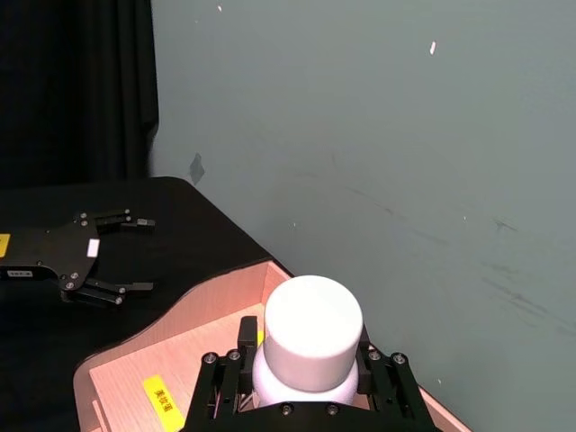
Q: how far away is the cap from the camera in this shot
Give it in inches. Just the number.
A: 4.7
